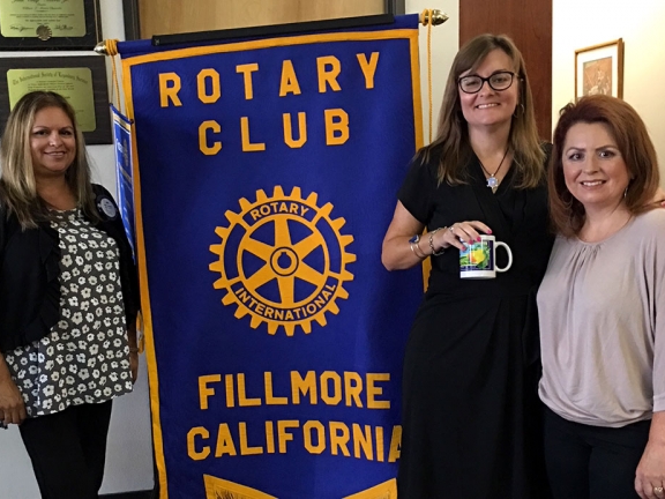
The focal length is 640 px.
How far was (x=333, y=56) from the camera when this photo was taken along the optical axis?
1.79 metres

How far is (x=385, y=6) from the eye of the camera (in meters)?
2.18

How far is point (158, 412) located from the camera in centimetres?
191

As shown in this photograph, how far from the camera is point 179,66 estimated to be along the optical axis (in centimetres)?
181

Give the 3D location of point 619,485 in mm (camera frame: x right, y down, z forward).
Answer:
(557, 458, 1257)

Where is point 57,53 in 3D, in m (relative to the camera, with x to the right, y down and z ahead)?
(-0.91, -0.65, 2.11)

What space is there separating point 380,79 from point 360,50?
97mm

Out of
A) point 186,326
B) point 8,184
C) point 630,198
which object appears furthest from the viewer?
point 186,326

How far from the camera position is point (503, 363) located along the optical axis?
4.90ft

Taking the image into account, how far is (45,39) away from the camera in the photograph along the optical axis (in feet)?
6.84

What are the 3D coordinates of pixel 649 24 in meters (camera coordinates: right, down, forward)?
(1.76, -1.24, 3.59)

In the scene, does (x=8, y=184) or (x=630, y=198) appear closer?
(x=630, y=198)

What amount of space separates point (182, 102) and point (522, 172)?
95 cm

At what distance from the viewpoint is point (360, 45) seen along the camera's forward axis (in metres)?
1.79

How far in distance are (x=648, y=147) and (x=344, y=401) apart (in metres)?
1.06

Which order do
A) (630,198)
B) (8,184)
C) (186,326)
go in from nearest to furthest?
(630,198)
(8,184)
(186,326)

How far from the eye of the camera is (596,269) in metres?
1.27

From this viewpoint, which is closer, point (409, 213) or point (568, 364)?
point (568, 364)

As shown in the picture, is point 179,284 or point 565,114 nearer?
point 565,114

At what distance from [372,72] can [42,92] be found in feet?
2.91

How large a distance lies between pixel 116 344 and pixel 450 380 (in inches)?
34.8

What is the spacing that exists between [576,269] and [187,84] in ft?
3.78

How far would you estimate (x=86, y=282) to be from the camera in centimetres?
165
